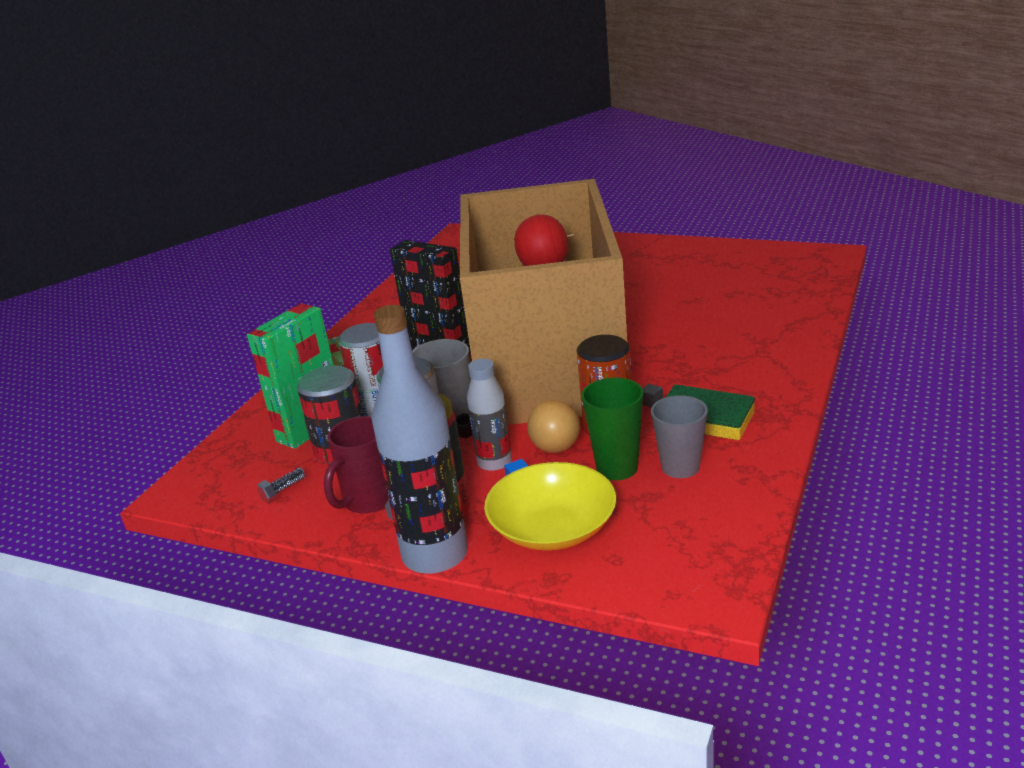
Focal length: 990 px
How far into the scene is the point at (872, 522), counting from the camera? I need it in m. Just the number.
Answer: 2.14
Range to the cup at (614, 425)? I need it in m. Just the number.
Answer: 1.14
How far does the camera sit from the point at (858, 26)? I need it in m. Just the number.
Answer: 3.76
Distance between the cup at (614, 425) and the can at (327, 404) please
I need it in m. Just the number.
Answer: 0.36
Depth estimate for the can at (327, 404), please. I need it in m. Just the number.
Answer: 1.24
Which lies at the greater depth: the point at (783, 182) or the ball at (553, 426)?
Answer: point at (783, 182)
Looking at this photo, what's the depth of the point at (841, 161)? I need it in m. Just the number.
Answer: 4.06
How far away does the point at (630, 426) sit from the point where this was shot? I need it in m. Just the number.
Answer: 1.15
